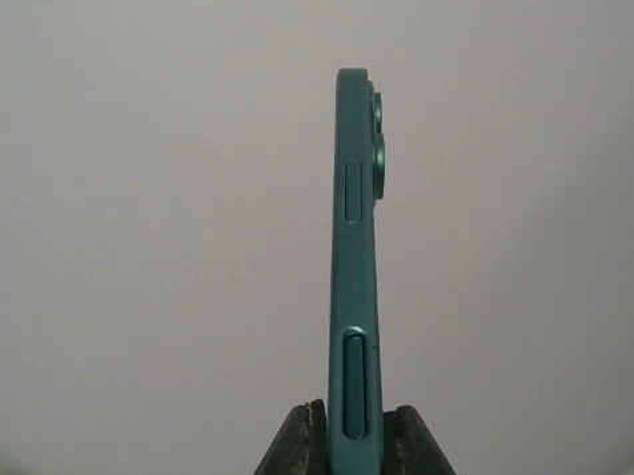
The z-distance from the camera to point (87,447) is 581 millimetres.
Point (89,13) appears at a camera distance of 435 millimetres.
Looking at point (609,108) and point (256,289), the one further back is point (256,289).
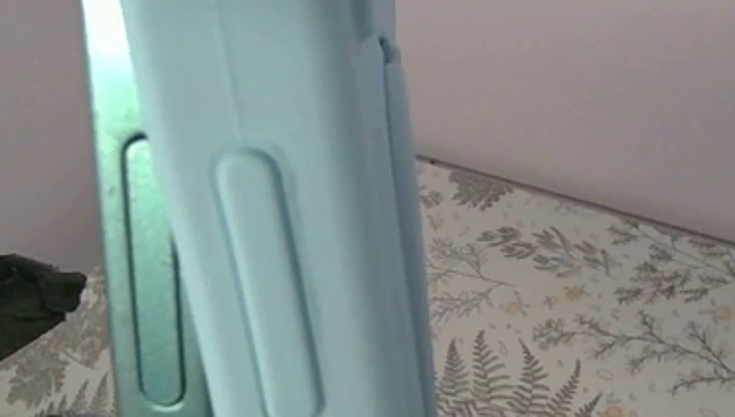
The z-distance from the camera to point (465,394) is 541 millimetres.
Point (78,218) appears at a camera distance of 810 millimetres.
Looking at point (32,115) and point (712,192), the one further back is point (32,115).
